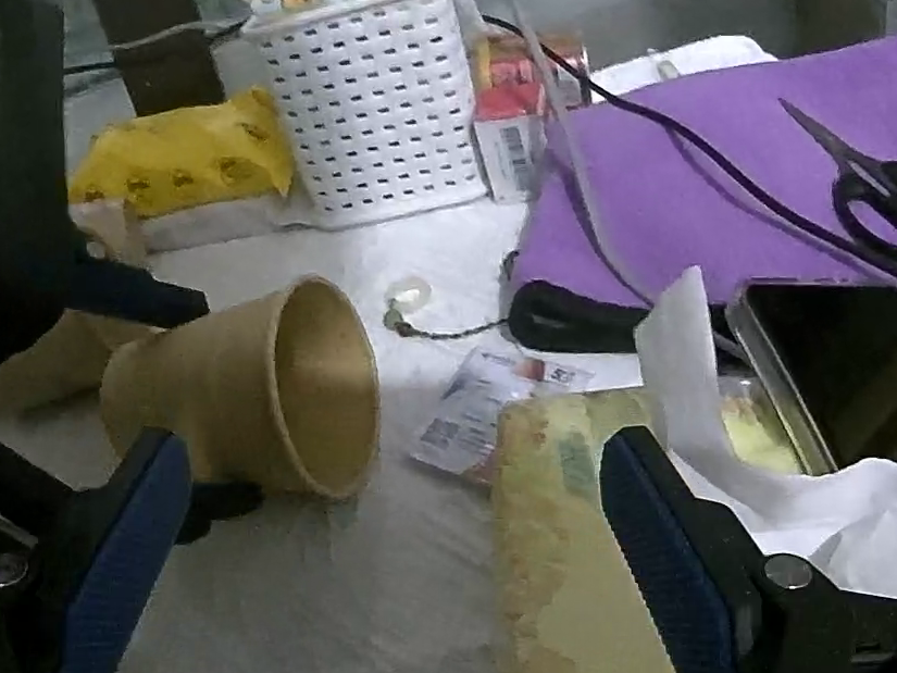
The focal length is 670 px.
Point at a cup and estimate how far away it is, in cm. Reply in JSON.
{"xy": [251, 403], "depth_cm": 18.0}
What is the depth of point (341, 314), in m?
0.228
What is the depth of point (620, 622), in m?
0.111
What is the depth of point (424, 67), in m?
0.303
